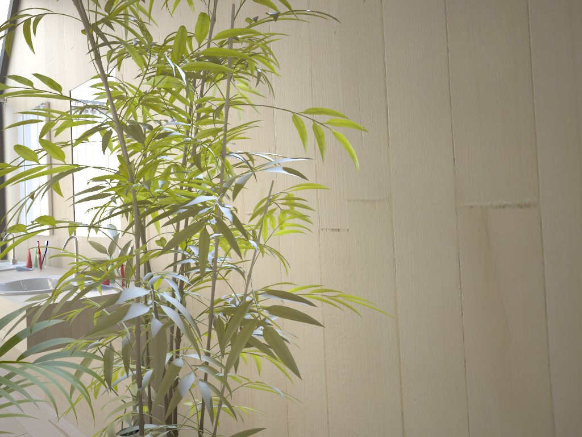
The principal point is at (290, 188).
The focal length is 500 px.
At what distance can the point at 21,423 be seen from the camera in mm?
2713

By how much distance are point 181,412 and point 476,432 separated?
135cm

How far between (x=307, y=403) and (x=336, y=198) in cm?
64

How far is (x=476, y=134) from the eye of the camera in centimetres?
112

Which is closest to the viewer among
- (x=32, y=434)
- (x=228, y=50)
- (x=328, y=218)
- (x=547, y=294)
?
(x=228, y=50)

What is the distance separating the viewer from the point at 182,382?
0.83 m

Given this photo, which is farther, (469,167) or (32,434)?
(32,434)

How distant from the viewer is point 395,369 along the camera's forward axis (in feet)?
4.22

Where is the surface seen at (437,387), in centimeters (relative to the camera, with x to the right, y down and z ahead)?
(35, 47, 120)

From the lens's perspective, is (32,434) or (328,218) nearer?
(328,218)

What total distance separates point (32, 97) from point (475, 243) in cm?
338

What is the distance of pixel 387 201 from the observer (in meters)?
1.29

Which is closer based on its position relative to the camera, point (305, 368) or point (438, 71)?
point (438, 71)

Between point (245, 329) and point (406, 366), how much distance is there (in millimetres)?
595

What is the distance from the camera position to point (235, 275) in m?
1.79

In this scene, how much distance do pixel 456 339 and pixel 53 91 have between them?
2.97 meters

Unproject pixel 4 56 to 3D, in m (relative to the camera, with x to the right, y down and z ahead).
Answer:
(-2.25, -1.03, 3.95)

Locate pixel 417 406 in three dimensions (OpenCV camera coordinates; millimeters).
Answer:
(311, 537, 1238)

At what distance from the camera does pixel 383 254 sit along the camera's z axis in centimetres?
131

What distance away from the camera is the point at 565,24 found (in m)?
0.98

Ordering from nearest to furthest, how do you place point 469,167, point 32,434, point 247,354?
1. point 469,167
2. point 247,354
3. point 32,434

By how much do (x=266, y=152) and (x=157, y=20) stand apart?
95cm

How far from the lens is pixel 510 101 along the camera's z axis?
106cm
